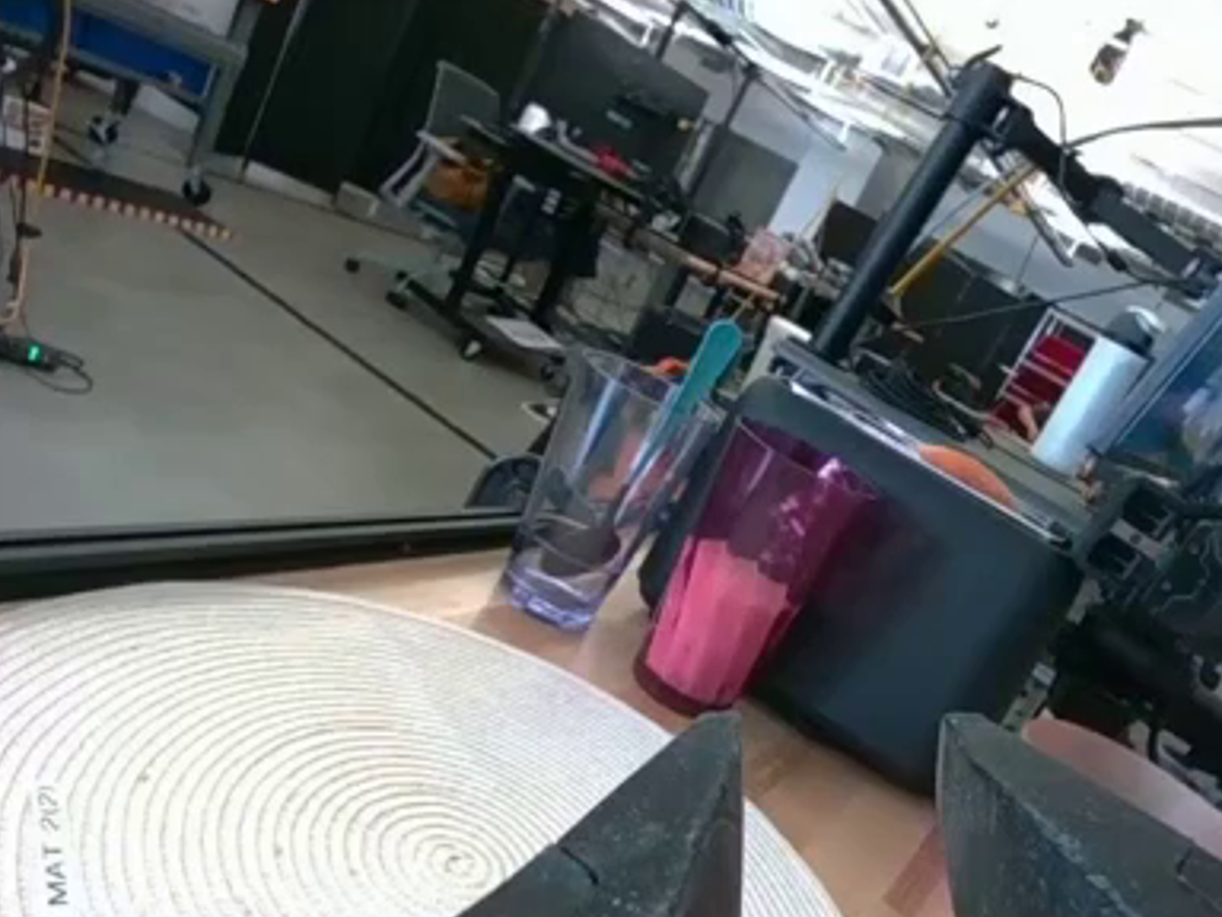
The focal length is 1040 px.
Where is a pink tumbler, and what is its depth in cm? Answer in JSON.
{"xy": [787, 498], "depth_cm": 56.8}
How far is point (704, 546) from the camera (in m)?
0.58
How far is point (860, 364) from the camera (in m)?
1.32
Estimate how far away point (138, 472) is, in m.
2.23
